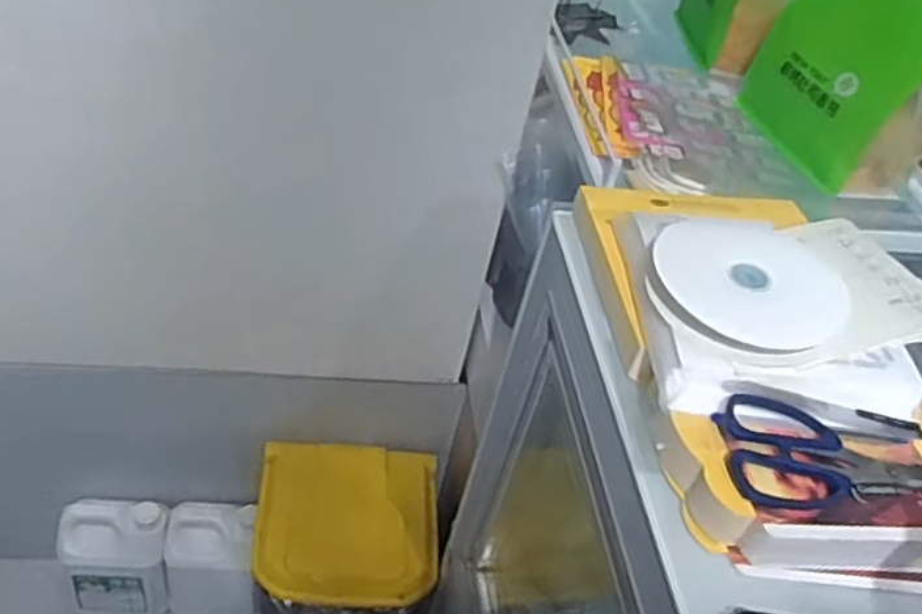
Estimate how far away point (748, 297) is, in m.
0.61
